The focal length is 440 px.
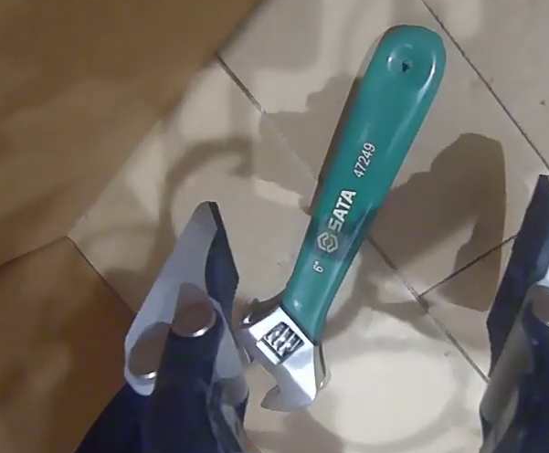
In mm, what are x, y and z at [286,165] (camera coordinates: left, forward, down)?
(-8, 371, -50)

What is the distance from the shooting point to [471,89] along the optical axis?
0.287m

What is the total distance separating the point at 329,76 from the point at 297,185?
93mm

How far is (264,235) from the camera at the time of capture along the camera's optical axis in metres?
0.399

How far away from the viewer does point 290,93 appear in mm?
353

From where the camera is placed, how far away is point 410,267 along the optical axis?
35.5cm

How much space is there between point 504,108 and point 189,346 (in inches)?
10.57

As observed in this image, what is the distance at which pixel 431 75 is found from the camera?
10.65 inches

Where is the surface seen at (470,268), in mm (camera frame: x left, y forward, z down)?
(-153, 329, 35)

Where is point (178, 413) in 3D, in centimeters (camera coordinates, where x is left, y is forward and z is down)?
(2.0, 10.0, 4.0)

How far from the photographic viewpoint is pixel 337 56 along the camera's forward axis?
32.5cm

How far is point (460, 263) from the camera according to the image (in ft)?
1.090

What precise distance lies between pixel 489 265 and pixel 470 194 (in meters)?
0.060

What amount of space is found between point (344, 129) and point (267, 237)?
0.133m

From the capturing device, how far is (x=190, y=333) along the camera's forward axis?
0.119m

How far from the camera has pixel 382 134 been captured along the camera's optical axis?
0.294 metres
